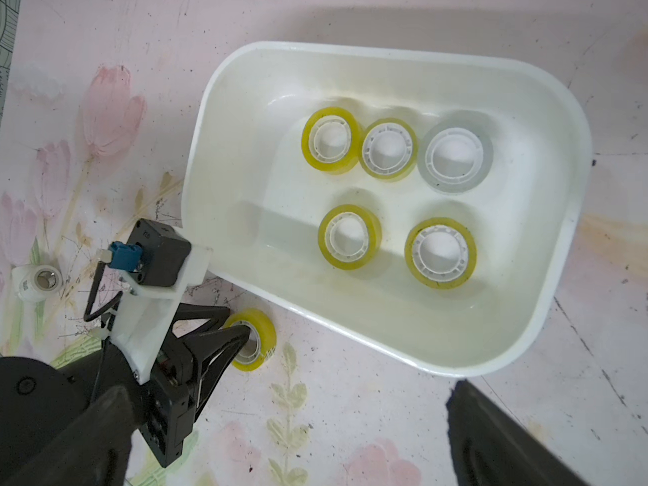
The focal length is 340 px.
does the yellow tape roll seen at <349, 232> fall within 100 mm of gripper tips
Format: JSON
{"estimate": false}
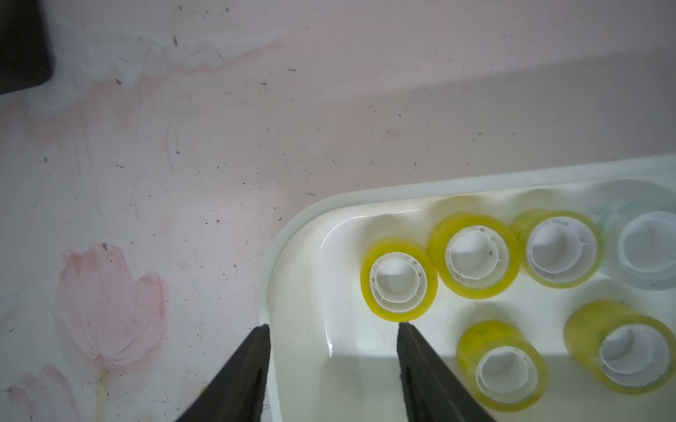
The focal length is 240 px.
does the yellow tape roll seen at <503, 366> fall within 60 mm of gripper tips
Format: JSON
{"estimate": false}
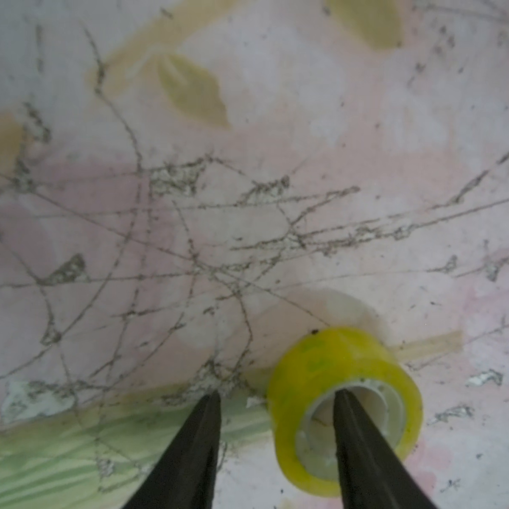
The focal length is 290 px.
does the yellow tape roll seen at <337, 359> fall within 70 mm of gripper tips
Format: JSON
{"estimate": true}
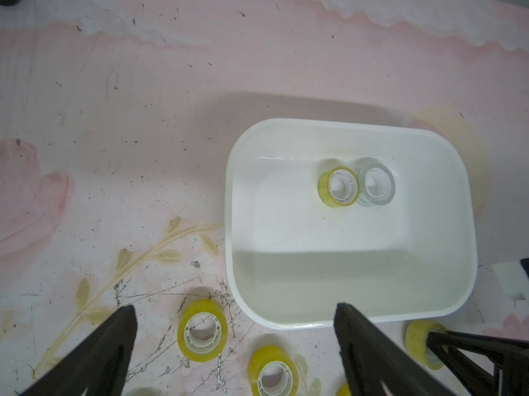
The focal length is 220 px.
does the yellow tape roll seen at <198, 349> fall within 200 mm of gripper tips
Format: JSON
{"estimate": true}
